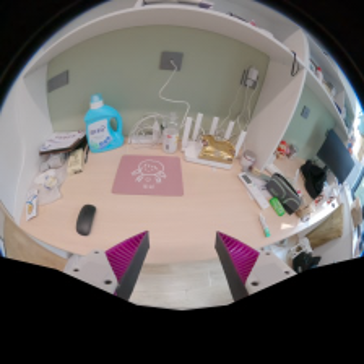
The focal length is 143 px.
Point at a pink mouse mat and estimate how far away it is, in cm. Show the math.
Position in the image: (148, 176)
Edges: (116, 174), (181, 176)
Apparent span = √((181 - 116)² + (176 - 174)²) = 65 px
Actual span ≈ 25.9 cm
Depth = focal length · actual span / apparent span = 143 · 25.9 / 65 = 57.0 cm
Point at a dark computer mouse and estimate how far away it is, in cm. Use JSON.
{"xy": [87, 218], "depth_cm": 35.5}
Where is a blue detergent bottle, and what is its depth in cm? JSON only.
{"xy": [104, 124], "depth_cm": 49.9}
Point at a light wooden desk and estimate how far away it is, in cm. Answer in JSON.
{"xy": [179, 220], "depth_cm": 43.8}
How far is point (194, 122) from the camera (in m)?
0.680
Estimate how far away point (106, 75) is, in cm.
42.1
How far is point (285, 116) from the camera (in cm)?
42.5
